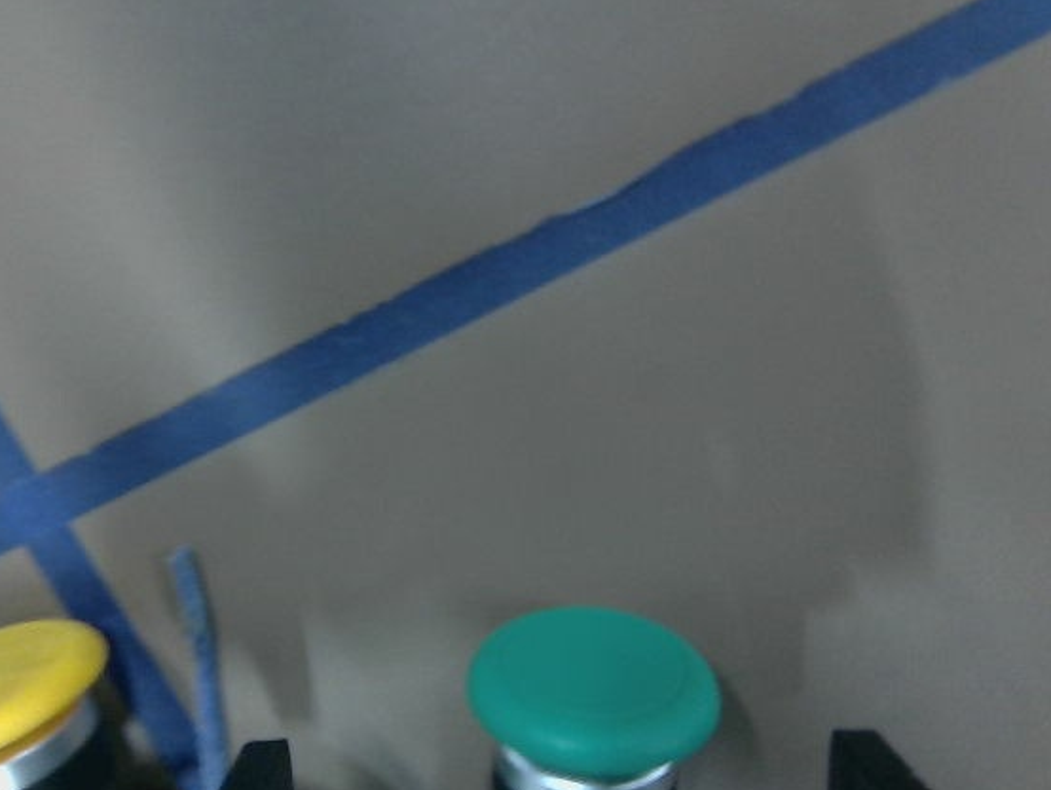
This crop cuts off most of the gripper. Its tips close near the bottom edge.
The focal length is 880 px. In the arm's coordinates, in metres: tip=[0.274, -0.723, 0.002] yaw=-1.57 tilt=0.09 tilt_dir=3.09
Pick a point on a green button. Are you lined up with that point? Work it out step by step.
Green button: pixel (604, 697)
Spot straight below the gripper: (553, 756)
Offset right in the image ≈ 0.006 m
Offset up in the image ≈ 0.022 m
Image right, in the arm's axes = (cos(yaw), sin(yaw)) = (cos(-1.57), sin(-1.57)) = (0.001, -1.000)
Image up, in the arm's axes = (-sin(yaw), cos(yaw)) = (1.000, 0.001)
Move = offset right · image right + offset up · image up = 0.006 · (0.001, -1.000) + 0.022 · (1.000, 0.001) = (0.022, -0.006) m
Goal = tip + move = (0.274, -0.723) + (0.022, -0.006) = (0.296, -0.729) m
Length of the move = √(0.022² + (-0.006)²) = 0.023 m
Lined up (within 0.02 m)? 0.023 ≥ 0.02, so no
